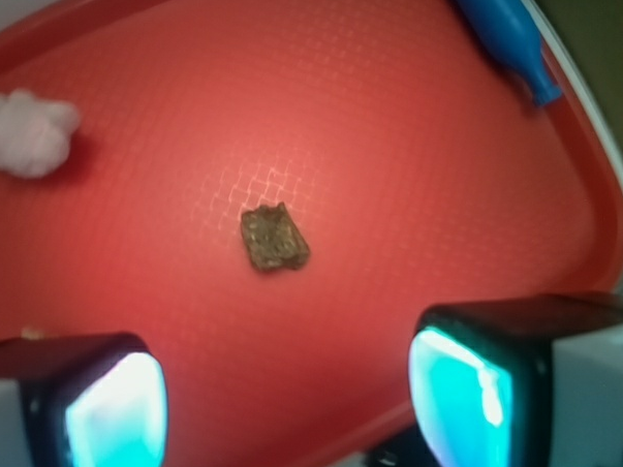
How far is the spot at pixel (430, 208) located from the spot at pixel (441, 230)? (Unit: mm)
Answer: It comes to 15 mm.
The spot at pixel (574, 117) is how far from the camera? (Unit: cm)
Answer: It's roughly 22.0 cm from the lens.
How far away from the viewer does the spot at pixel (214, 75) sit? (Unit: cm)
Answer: That's 20.2 cm.
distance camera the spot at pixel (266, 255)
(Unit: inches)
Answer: Roughly 6.6 in.
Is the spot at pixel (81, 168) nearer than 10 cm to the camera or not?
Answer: Nope
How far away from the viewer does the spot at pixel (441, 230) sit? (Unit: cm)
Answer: Looks like 21.1 cm.
